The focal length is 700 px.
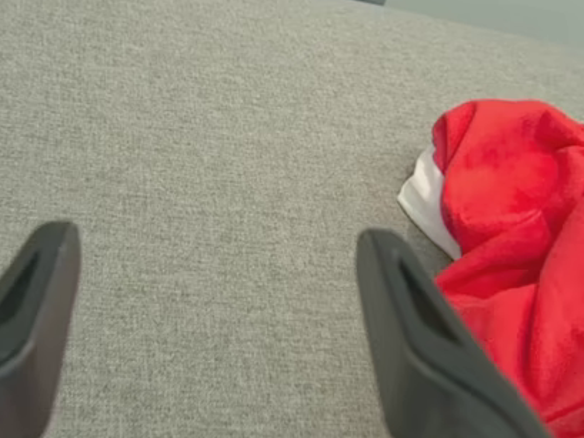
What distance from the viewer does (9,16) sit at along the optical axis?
0.30 meters

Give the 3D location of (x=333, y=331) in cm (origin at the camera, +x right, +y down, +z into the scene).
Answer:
(1.4, 3.9, 24.8)

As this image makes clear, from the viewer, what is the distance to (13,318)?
84mm

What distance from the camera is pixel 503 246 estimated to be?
260 millimetres

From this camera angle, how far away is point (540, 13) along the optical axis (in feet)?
2.73

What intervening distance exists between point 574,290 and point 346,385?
7.6cm

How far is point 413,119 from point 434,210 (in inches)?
2.73

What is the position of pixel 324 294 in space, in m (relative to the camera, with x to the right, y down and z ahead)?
(0.011, 0.028, 0.258)

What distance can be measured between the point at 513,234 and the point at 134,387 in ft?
0.47

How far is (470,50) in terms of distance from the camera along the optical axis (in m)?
0.43

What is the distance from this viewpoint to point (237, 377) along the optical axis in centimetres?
22.3

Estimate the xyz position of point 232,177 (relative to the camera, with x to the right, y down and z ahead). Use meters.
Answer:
(-0.024, -0.017, 0.280)

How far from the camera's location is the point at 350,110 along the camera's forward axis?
343mm

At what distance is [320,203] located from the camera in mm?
288

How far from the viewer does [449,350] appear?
0.291 feet

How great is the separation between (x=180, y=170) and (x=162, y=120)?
1.16 inches
